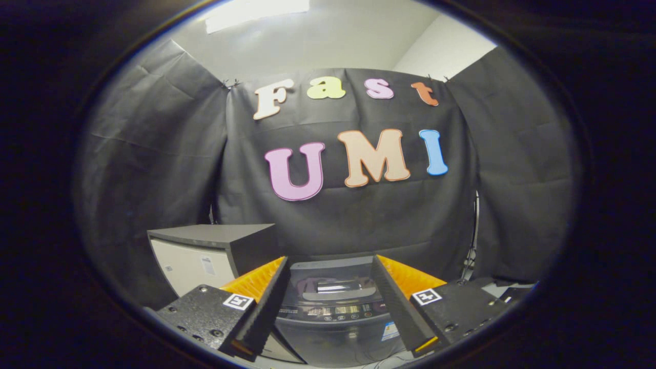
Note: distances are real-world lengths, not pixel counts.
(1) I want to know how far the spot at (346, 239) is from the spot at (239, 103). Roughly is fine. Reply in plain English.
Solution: Close to 1136 mm.
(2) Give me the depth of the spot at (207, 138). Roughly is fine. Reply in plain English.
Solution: Roughly 691 mm.
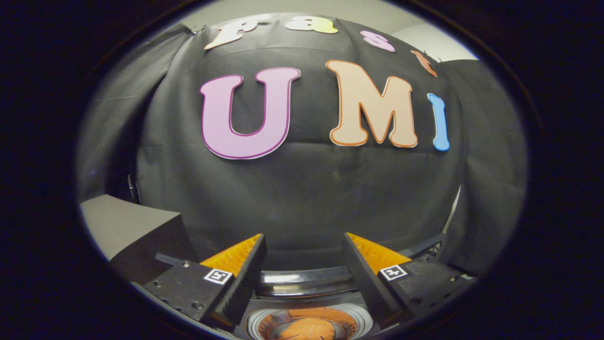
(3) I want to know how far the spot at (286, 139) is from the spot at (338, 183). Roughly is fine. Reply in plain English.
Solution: Close to 190 mm.
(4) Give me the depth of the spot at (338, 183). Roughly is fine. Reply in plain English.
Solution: Roughly 407 mm.
